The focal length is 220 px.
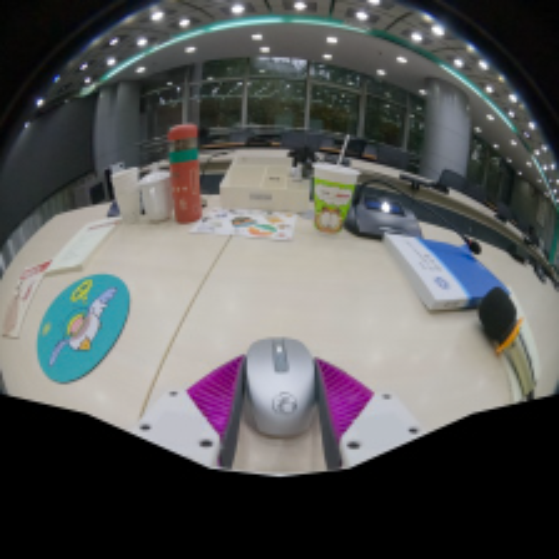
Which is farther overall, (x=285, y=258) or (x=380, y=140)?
(x=380, y=140)

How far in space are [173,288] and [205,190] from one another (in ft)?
5.03

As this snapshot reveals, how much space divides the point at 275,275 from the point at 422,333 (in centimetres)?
22.3

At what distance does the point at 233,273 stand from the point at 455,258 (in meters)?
0.45

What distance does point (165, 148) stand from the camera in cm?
392.2

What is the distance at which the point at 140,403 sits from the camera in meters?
0.15

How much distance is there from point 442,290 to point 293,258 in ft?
0.82

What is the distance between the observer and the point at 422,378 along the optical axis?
184 millimetres

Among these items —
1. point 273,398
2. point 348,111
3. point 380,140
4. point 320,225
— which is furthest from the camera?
point 380,140

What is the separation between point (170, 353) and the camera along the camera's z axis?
20.0 centimetres

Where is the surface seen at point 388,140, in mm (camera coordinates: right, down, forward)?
(2662, -3390, 4066)

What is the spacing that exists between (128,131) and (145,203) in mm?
4997

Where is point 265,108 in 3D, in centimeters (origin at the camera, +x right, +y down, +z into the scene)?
(-31.0, -373.8, 369.5)

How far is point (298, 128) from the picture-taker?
13.177ft

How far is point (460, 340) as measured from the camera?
219 mm

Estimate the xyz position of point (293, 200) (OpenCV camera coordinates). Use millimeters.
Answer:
(32, -185, 497)

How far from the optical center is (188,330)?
0.23m

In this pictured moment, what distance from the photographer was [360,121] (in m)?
3.81

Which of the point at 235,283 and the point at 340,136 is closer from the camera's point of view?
the point at 235,283

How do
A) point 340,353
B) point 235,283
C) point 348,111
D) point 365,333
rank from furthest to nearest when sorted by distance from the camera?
point 348,111 → point 235,283 → point 365,333 → point 340,353

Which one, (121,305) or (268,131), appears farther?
(268,131)

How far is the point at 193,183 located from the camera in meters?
0.41

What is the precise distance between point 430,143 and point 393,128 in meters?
1.76
